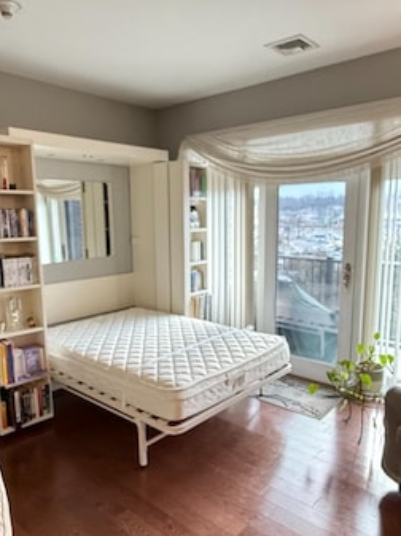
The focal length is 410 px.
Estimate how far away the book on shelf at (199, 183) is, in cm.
392.4
